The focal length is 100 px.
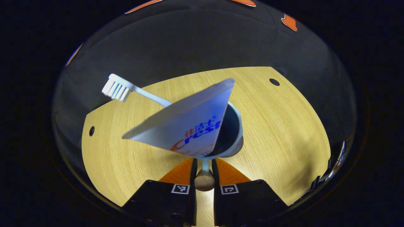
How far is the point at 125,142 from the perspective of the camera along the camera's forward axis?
257 millimetres

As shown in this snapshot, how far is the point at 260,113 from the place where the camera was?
303mm

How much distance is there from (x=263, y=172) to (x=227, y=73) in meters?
0.455

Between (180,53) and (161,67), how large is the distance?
92 mm

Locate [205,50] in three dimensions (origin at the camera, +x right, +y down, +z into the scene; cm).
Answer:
(1.2, -24.8, 27.3)

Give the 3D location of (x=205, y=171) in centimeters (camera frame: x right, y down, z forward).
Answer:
(0.5, 7.3, 9.9)

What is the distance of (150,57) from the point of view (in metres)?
0.247

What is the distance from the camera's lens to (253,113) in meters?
0.303

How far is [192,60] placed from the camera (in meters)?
0.305

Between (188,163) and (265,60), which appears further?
(265,60)

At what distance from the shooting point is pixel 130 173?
0.663 feet

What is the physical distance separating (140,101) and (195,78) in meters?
0.252

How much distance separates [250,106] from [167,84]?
33.2cm

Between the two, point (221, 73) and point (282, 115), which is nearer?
point (282, 115)

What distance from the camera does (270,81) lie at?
0.398m

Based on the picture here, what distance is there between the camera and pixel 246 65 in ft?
1.202

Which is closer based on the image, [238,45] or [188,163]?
[188,163]

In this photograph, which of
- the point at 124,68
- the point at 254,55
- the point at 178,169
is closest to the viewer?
the point at 178,169

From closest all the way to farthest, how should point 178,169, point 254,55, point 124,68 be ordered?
1. point 178,169
2. point 124,68
3. point 254,55

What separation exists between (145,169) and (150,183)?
21.7 cm

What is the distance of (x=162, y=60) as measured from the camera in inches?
10.90

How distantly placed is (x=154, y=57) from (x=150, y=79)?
0.115m

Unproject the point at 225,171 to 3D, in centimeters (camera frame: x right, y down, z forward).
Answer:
(2.6, 6.9, 9.1)
